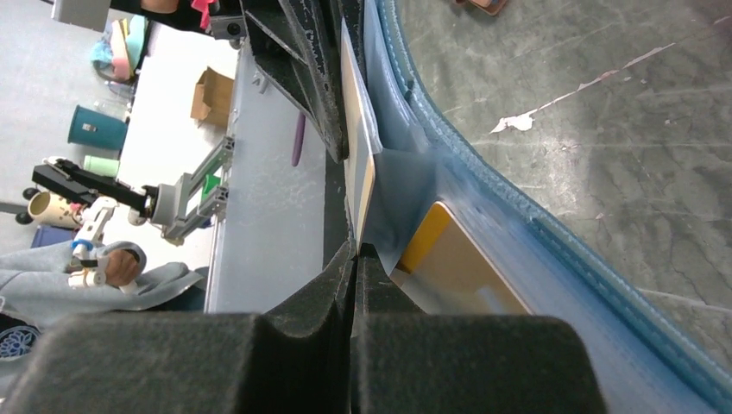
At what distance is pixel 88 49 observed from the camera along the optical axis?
2.57 metres

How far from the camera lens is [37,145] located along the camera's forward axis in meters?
2.21

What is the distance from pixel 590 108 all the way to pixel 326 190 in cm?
29.7

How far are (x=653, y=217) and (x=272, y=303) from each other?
17.32 inches

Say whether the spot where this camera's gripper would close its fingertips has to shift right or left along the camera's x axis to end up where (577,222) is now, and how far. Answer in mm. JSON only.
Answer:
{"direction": "right", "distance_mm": 127}

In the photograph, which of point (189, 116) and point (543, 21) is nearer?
point (543, 21)

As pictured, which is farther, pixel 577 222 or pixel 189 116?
pixel 189 116

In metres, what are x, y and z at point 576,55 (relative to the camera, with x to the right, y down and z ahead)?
(0.133, -0.098, 0.243)

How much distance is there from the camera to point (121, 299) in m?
0.91

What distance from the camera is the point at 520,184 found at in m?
0.26

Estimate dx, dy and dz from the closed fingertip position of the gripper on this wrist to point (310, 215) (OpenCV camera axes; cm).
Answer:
(-7.3, -0.6, 32.3)

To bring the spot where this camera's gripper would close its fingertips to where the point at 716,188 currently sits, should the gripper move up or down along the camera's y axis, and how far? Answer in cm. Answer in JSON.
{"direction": "up", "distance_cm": 2.7}

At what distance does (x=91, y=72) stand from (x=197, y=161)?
3.128 ft

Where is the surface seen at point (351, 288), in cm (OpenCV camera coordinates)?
(-0.6, 2.2, 9.9)

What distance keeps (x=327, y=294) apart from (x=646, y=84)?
8.60 inches

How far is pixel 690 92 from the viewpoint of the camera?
0.623ft

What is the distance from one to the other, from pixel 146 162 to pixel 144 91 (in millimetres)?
534

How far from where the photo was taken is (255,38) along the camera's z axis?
17.1 centimetres

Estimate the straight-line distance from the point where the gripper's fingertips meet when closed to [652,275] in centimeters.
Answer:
15.1

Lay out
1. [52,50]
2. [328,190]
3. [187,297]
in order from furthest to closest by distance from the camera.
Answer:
[52,50]
[187,297]
[328,190]

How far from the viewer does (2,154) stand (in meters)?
2.10

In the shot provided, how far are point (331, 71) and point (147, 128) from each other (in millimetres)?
2781

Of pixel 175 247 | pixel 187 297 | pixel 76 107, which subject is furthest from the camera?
pixel 76 107

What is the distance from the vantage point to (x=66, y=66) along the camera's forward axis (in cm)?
246.0

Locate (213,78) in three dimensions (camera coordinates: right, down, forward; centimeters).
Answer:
(-109.0, -87.1, 255.1)

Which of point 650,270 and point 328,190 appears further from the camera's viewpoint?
point 328,190

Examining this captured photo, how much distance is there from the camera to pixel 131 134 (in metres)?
2.38
